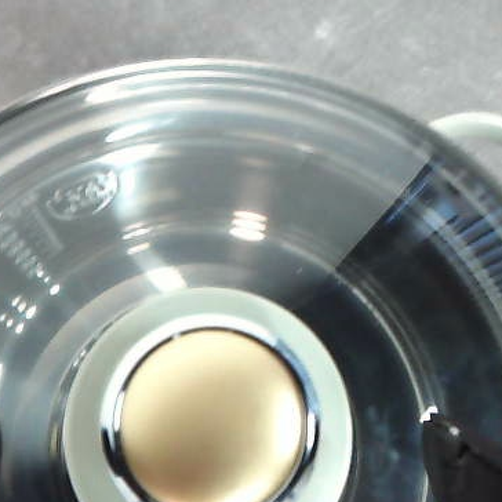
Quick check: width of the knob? 43 millimetres.
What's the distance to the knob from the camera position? 141 millimetres.
